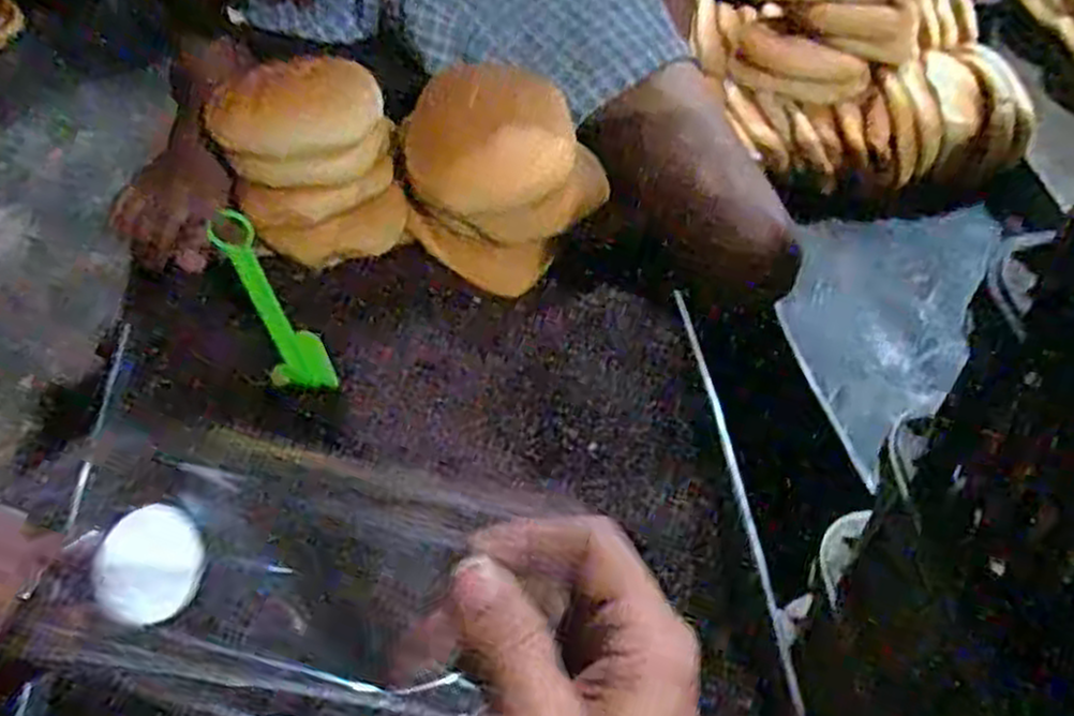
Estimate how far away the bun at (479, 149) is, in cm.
69.9
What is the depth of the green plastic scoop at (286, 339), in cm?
58.6
